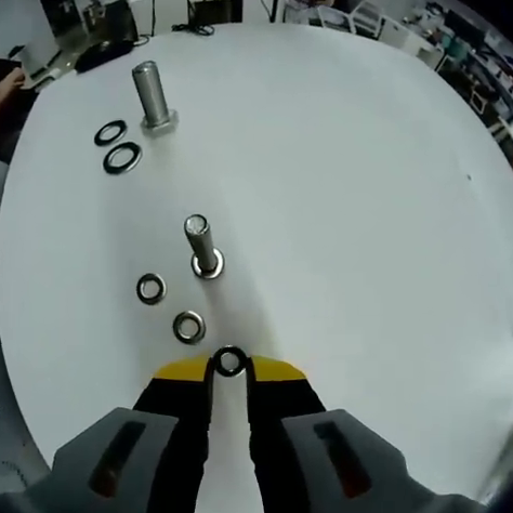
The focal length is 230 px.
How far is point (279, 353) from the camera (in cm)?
12.4
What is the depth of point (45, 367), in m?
0.12
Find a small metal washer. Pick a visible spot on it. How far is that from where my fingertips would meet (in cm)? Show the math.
Where the fingertips would meet: pixel (242, 350), depth ≈ 12.8 cm
Small metal washer: pixel (186, 316), depth ≈ 13.1 cm
Ahead = object depth − fingertip depth = 13.1 − 12.8 = 0.3 cm
Right of the fingertips ≈ -3.3 cm
Down from the fingertips ≈ -2.0 cm
Distance = √(ahead² + right² + down²) = √(0.3² + (-3.3)² + (-2.0)²) = 3.9 cm
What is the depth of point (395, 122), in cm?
18.8
